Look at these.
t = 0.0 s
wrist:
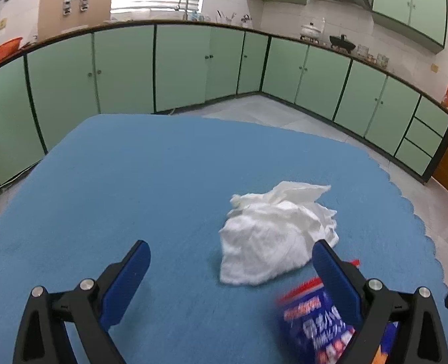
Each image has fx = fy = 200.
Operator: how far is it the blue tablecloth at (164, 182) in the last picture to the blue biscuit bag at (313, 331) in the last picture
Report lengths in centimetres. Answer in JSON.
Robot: {"value_cm": 19.3}
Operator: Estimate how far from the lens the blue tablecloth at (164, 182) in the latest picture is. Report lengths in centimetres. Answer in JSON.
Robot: {"value_cm": 21.3}
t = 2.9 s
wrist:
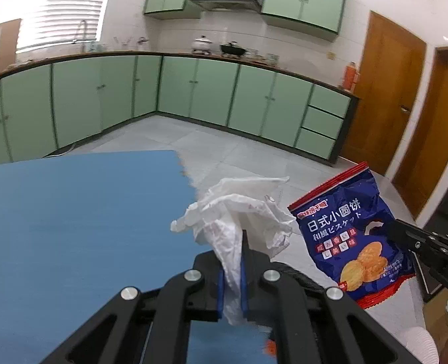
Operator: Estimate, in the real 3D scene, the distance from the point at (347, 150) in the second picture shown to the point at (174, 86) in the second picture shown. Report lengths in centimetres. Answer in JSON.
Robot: {"value_cm": 226.8}
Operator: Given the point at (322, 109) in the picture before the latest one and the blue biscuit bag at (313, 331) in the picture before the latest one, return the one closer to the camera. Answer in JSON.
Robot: {"value": "blue biscuit bag at (313, 331) in the picture before the latest one"}
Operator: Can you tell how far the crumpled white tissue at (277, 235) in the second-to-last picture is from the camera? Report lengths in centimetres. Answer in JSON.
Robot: {"value_cm": 13.2}
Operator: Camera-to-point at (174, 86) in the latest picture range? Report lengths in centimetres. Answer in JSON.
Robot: {"value_cm": 212.1}
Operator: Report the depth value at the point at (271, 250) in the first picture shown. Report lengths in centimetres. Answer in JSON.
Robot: {"value_cm": 13.1}
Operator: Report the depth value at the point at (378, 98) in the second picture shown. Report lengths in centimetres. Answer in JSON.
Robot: {"value_cm": 180.4}
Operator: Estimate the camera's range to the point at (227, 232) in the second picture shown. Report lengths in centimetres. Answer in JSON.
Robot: {"value_cm": 8.5}
